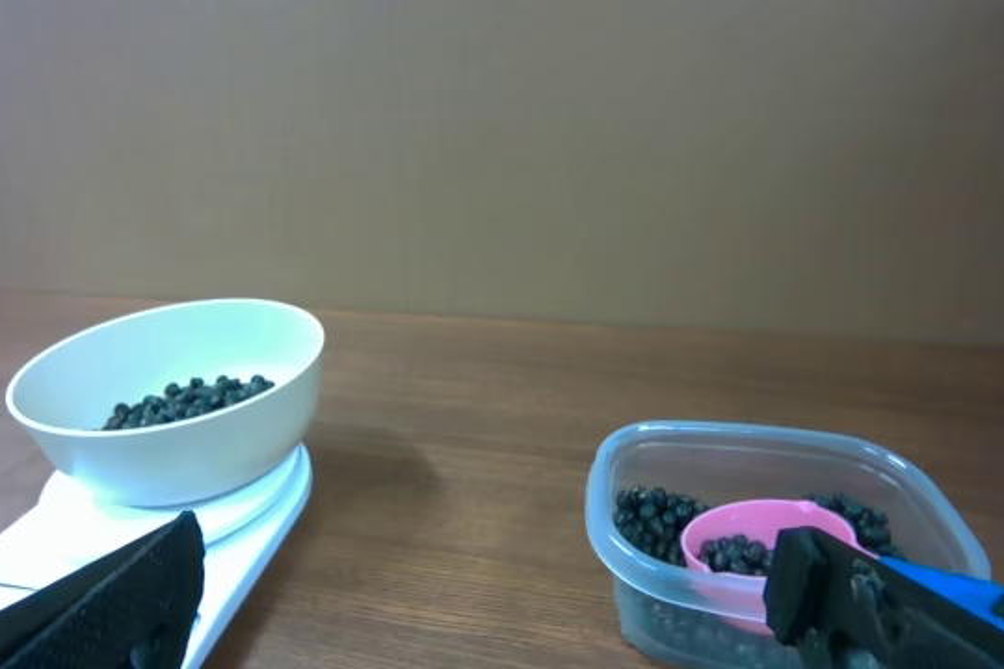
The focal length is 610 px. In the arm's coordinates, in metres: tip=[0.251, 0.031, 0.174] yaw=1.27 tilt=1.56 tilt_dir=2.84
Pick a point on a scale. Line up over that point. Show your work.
Scale: pixel (75, 528)
Spot straight below the gripper: below the picture
Error right in the picture ≈ -0.228 m
Error up in the picture ≈ 0.172 m
Picture right, in the arm's axes = (cos(yaw), sin(yaw)) = (cos(1.27), sin(1.27)) = (0.296, 0.955)
Picture up, in the arm's axes = (-sin(yaw), cos(yaw)) = (-0.955, 0.296)
Move = error right × picture right + error up × picture up = -0.228 × (0.296, 0.955) + 0.172 × (-0.955, 0.296) = (-0.232, -0.167) m
Goal = tip + move = (0.251, 0.031) + (-0.232, -0.167) = (0.019, -0.136) m
Length of the move = √((-0.232)² + (-0.167)²) = 0.286 m
Lined up before moving (within 0.02 m)? 0.286 ≥ 0.02, so no
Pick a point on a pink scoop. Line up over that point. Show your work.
Pink scoop: pixel (755, 519)
Spot straight below the gripper: below the picture
Error right in the picture ≈ 0.129 m
Error up in the picture ≈ 0.165 m
Picture right, in the arm's axes = (cos(yaw), sin(yaw)) = (cos(1.27), sin(1.27)) = (0.296, 0.955)
Picture up, in the arm's axes = (-sin(yaw), cos(yaw)) = (-0.955, 0.296)
Move = error right × picture right + error up × picture up = 0.129 × (0.296, 0.955) + 0.165 × (-0.955, 0.296) = (-0.119, 0.172) m
Goal = tip + move = (0.251, 0.031) + (-0.119, 0.172) = (0.132, 0.203) m
Length of the move = √((-0.119)² + 0.172²) = 0.209 m
Lined up before moving (within 0.02 m)? 0.209 ≥ 0.02, so no
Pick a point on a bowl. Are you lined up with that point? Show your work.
Bowl: pixel (173, 463)
Spot straight below the gripper: below the picture
Error right in the picture ≈ -0.161 m
Error up in the picture ≈ 0.168 m
Picture right, in the arm's axes = (cos(yaw), sin(yaw)) = (cos(1.27), sin(1.27)) = (0.296, 0.955)
Picture up, in the arm's axes = (-sin(yaw), cos(yaw)) = (-0.955, 0.296)
Move = error right × picture right + error up × picture up = -0.161 × (0.296, 0.955) + 0.168 × (-0.955, 0.296) = (-0.208, -0.104) m
Goal = tip + move = (0.251, 0.031) + (-0.208, -0.104) = (0.043, -0.073) m
Length of the move = √((-0.208)² + (-0.104)²) = 0.233 m
Lined up (within 0.02 m)? 0.233 ≥ 0.02, so no
